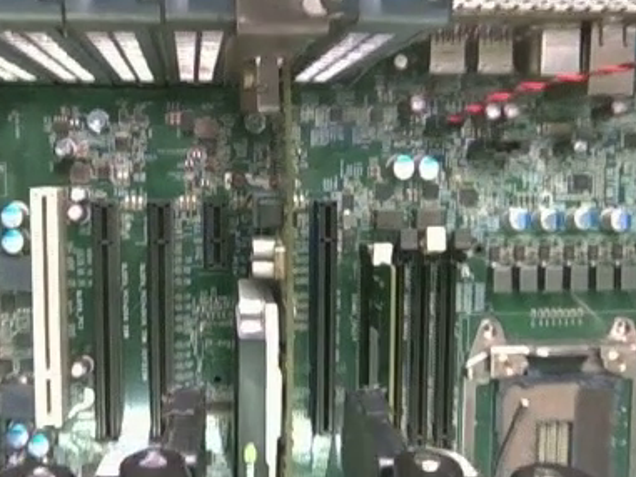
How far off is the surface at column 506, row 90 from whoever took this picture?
around 10.2 inches
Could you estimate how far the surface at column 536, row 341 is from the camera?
around 10.8 inches
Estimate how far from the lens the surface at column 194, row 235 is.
around 9.7 inches
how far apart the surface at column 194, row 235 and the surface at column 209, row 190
around 0.7 inches
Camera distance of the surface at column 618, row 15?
around 9.0 inches
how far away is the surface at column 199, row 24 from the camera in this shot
around 5.5 inches
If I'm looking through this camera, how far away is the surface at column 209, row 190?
around 9.6 inches
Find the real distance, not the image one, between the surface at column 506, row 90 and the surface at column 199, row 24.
around 6.1 inches
